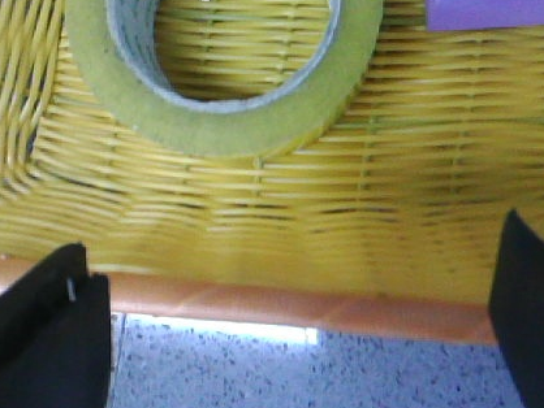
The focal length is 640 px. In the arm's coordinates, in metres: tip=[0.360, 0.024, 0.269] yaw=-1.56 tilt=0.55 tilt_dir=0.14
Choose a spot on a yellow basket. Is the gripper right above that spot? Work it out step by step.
Yellow basket: at (363, 230)
Where the gripper would land: (324, 262)
Gap right in the image: about 0.014 m
Gap up in the image: about 0.010 m
Image right, in the arm's axes = (cos(yaw), sin(yaw)) = (cos(-1.56), sin(-1.56)) = (0.011, -1.000)
Image up, in the arm's axes = (-sin(yaw), cos(yaw)) = (1.000, 0.011)
Move = gap right * image right + gap up * image up = 0.014 * (0.011, -1.000) + 0.010 * (1.000, 0.011) = (0.010, -0.014) m
New position = tip + move = (0.360, 0.024) + (0.010, -0.014) = (0.370, 0.010) m
Length of the move = sqrt(0.010^2 + (-0.014)^2) = 0.017 m
Lined up (within 0.02 m)? 0.017 < 0.02, so yes
